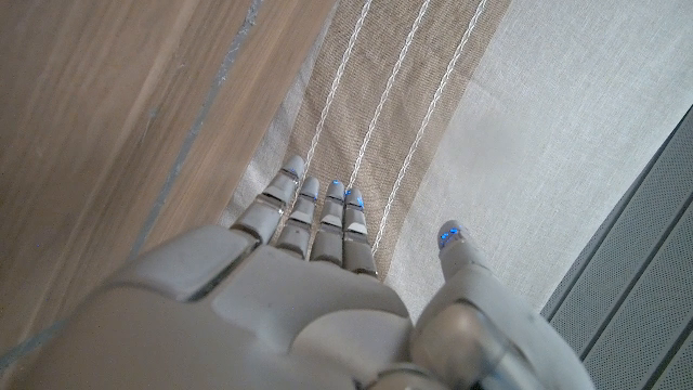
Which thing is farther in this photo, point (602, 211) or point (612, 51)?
point (602, 211)

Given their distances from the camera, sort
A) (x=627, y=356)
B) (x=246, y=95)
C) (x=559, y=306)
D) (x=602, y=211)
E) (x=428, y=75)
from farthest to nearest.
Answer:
(x=559, y=306)
(x=627, y=356)
(x=602, y=211)
(x=428, y=75)
(x=246, y=95)

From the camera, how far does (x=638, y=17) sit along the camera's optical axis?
0.53 meters

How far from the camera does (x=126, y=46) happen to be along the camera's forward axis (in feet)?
0.48

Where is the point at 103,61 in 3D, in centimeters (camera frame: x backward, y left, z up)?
(-14.1, 14.3, 7.6)

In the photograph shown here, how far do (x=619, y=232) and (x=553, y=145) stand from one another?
3.259 ft

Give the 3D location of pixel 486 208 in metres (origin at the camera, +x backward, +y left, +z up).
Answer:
(-0.591, -0.332, -0.011)

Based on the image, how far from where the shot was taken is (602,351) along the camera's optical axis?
40.67 inches

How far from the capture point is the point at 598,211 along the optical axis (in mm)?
606

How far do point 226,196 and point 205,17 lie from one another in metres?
0.35

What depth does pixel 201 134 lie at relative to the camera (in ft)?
0.92

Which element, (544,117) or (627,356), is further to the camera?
(627,356)

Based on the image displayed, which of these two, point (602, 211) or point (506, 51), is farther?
point (602, 211)

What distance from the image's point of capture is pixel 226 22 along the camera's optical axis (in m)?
0.22

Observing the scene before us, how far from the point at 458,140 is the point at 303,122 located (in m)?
0.35

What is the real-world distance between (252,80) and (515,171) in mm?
590

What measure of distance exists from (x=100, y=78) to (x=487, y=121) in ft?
2.05

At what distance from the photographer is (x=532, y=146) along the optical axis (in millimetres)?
570

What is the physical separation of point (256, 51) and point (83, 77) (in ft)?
0.64

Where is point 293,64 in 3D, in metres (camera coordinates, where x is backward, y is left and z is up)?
(-0.449, 0.105, 0.239)

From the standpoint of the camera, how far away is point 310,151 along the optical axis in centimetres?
53.5

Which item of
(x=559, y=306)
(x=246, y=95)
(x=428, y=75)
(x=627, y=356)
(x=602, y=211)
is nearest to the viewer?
(x=246, y=95)

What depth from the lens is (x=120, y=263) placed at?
265 millimetres
